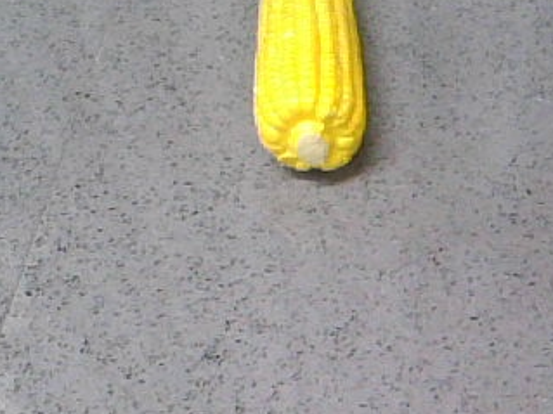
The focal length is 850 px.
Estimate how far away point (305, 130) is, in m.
0.361
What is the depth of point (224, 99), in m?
0.427
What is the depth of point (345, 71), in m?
0.378
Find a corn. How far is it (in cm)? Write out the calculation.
Position in the image: (307, 45)
Opposite edges: (257, 45), (363, 45)
Size in pixels = 363 - 257 = 106 px
Physical size ≈ 5.0 cm
Depth = focal length · physical size / size in pixels = 850 · 5.0 / 106 = 40.1 cm
